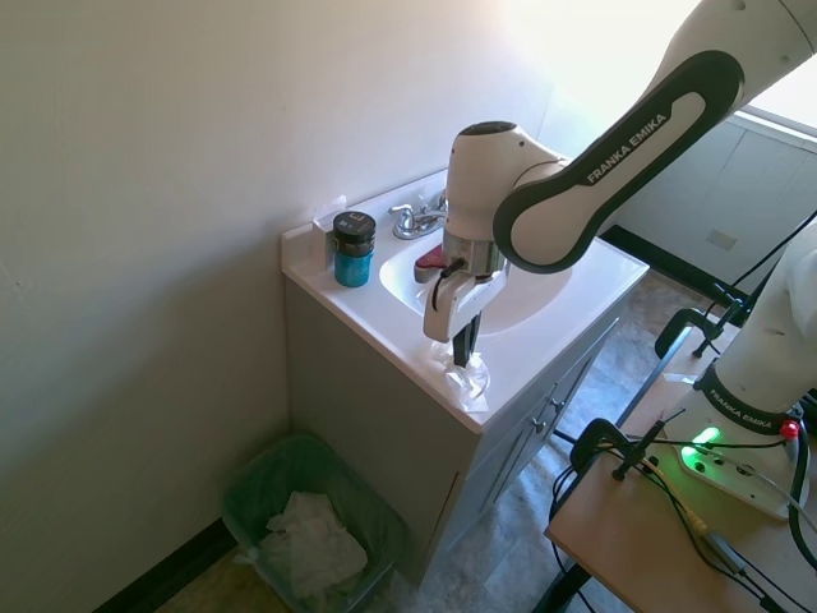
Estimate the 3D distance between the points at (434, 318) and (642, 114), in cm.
31.5
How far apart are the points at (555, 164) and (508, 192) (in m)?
0.061
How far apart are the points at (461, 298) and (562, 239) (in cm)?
17.7
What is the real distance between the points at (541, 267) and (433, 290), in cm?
14.9
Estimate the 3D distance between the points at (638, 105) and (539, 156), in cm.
13.4
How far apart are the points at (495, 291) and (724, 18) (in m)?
0.409
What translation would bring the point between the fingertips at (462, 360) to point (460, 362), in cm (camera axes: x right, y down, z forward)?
-0.5, 0.1, -0.8
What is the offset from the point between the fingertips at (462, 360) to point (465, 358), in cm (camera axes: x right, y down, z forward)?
0.2, -0.6, -2.0
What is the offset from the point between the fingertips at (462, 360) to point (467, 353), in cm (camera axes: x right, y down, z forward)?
0.5, -1.4, -2.6
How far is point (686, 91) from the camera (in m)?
0.435
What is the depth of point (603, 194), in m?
0.480
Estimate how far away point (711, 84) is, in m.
0.429
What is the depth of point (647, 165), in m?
0.463
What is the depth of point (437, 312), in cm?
62.6
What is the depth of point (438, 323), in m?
0.630
